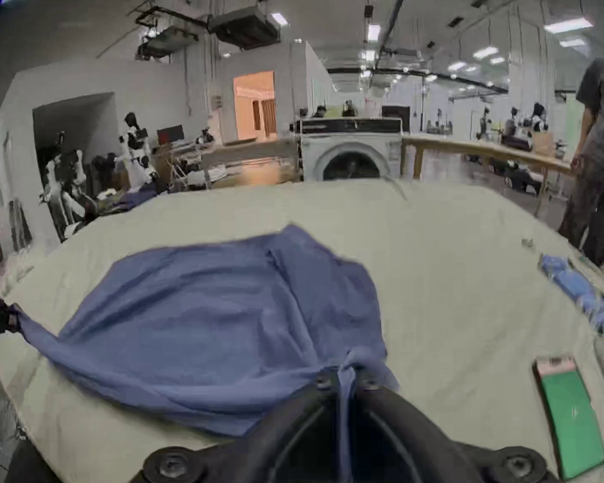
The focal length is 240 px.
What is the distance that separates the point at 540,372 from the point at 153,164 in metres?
5.34

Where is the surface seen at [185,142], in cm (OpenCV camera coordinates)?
(-289.6, -241.3, 527.5)

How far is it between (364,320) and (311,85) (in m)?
6.88

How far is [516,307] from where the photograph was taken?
0.27 metres

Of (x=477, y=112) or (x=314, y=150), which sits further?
(x=477, y=112)

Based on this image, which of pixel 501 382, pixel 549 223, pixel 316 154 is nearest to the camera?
pixel 501 382

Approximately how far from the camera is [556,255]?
35.8 centimetres

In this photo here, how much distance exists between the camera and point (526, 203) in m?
2.33

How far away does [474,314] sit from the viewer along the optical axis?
276 millimetres

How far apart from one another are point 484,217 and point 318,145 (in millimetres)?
1021

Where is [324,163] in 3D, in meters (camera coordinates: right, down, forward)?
(0.126, -0.469, 1.407)

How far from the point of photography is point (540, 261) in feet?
1.16

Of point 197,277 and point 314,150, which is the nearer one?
point 197,277

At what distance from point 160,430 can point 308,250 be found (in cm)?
33.2

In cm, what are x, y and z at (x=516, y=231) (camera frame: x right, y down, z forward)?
(57.2, -4.2, 47.8)

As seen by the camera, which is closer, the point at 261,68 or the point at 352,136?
the point at 352,136

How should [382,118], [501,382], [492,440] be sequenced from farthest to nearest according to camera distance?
[382,118], [501,382], [492,440]

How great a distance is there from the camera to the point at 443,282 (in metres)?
0.35

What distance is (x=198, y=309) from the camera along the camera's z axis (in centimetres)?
34.1

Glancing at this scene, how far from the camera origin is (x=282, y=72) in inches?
207.32

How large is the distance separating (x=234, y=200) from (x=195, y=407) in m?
0.79

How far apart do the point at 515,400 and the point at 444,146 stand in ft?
4.53

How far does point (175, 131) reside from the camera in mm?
4914
